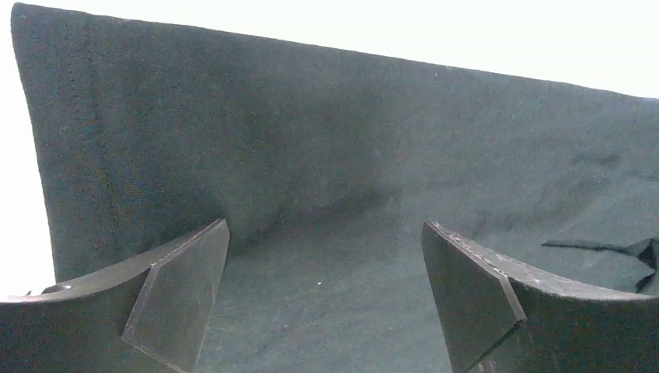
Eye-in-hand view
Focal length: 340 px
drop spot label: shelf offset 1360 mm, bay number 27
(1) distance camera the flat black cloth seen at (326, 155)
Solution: 15.5 centimeters
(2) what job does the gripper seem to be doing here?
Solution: it seems to be handling a piece of cloth, maybe to fold it or smooth it out.
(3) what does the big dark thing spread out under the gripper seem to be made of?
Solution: it looks like it's made of woven fabric.
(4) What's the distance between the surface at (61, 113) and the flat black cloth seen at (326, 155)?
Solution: 9.9 centimeters
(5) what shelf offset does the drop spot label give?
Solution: the label gives a shelf offset of 1360 mm.
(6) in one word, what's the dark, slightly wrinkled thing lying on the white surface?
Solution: cloth
